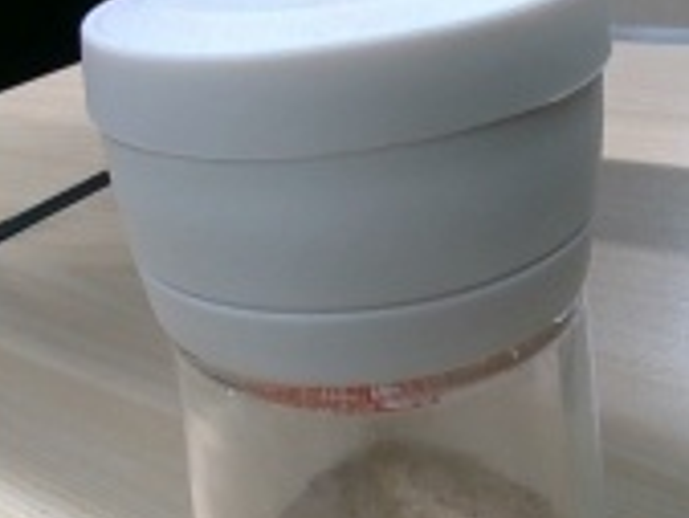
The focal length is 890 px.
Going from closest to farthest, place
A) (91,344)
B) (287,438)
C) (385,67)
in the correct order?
(385,67) < (287,438) < (91,344)

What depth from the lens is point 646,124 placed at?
432 millimetres

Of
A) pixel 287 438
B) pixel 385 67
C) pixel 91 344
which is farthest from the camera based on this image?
pixel 91 344

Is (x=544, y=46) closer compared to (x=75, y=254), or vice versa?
(x=544, y=46)

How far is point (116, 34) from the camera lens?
0.091m

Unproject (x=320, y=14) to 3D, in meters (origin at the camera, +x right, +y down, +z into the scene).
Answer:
(-0.003, -0.024, 0.087)

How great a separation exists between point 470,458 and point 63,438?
0.645 ft

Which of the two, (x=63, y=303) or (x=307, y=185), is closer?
(x=307, y=185)

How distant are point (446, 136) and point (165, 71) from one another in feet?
0.089

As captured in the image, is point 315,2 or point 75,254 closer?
point 315,2

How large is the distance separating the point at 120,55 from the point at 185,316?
0.030 metres

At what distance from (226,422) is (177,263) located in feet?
0.072

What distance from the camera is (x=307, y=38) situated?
0.080 metres

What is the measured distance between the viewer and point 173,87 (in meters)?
0.083

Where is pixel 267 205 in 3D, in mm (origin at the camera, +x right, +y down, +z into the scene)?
(-8, -5, 86)

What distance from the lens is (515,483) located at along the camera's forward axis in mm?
106

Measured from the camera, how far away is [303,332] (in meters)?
0.093

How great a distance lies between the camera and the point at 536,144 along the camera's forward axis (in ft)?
0.290

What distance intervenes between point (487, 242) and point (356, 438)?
27mm

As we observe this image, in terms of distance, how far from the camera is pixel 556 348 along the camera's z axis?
106 millimetres

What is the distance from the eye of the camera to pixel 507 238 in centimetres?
9.1

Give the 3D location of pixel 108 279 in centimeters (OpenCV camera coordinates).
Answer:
(-9.7, 0.8, 35.7)
